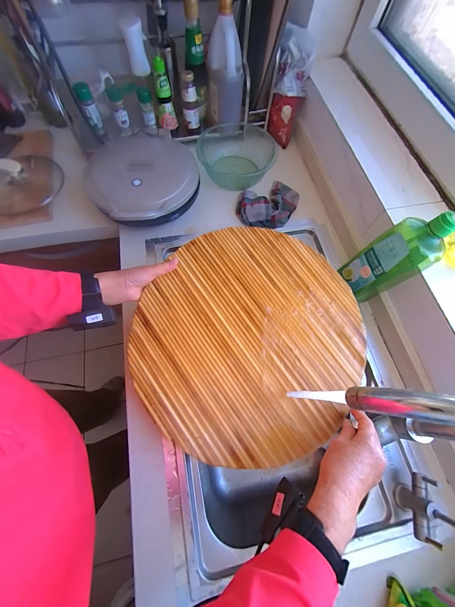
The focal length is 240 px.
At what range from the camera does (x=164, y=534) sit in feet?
1.31

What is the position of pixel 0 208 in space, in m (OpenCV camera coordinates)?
(-0.608, -0.255, 0.635)

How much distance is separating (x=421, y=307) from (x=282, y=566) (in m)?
0.55

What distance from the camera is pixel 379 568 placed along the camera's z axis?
1.297ft

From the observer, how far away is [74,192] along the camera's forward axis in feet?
2.19

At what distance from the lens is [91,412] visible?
1070 millimetres

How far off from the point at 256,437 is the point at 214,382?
11.5cm

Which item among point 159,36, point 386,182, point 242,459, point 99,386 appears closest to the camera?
point 242,459

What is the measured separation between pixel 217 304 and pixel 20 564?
14.24 inches

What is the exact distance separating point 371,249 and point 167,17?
781 mm

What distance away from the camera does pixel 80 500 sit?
27.3cm

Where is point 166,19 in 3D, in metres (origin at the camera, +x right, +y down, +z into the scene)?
(-0.161, -0.747, 0.625)

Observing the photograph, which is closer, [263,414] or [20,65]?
[263,414]

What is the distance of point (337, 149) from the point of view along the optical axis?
69.6 centimetres

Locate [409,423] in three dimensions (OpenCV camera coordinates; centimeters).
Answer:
(28.8, 18.9, 37.5)

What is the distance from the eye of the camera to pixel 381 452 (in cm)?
31.0

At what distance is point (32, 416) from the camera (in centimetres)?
26.8

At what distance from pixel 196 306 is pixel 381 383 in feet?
1.39

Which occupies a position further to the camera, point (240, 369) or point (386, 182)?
point (386, 182)

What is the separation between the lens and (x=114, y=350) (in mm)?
1283

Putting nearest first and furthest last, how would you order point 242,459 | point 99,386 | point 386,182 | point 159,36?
point 242,459, point 386,182, point 159,36, point 99,386

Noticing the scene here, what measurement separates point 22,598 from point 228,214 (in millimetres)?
689

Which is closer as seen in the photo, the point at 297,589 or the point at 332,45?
the point at 297,589
